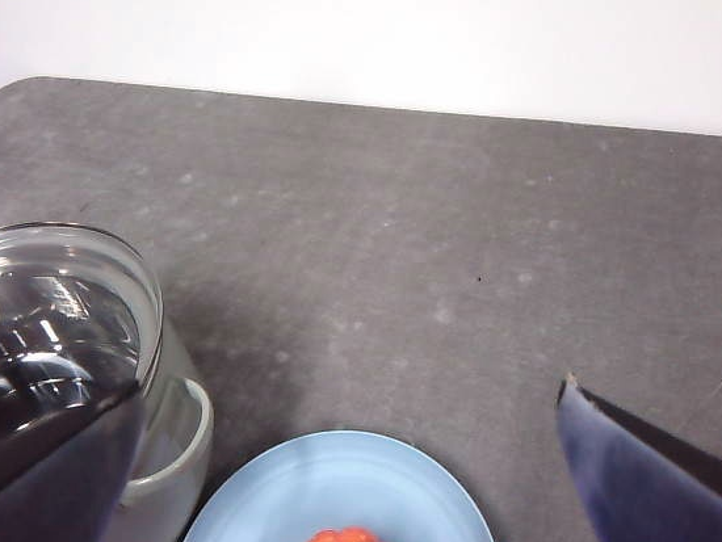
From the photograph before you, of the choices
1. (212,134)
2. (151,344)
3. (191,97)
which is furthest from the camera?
(191,97)

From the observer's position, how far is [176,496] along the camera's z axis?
0.352 m

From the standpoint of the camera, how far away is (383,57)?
2.477ft

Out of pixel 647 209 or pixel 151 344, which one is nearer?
pixel 151 344

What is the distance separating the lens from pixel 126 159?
2.458 feet

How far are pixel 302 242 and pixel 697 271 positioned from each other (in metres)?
0.370

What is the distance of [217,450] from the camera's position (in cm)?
44.6

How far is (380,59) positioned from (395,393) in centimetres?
46.6

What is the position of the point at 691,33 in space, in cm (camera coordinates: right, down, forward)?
(34.4, -24.8, 62.9)

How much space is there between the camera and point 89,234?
0.414 metres

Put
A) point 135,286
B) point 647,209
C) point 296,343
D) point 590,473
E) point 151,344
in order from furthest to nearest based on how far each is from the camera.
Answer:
point 647,209 > point 296,343 > point 135,286 > point 151,344 > point 590,473

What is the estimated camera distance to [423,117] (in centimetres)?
76.7

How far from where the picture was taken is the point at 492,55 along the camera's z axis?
0.710m

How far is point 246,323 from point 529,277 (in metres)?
0.263

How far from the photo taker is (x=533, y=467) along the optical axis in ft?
1.369

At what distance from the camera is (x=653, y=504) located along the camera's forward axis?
0.318 ft

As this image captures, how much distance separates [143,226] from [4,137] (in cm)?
33.2

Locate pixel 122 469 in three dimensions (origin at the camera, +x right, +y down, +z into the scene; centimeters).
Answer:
(-4.6, 3.8, 11.4)

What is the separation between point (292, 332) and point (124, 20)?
579 mm

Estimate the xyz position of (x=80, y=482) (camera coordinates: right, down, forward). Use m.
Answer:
(-0.047, 0.036, 0.099)

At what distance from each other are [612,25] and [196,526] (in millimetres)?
631

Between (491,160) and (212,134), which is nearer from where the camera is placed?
(491,160)
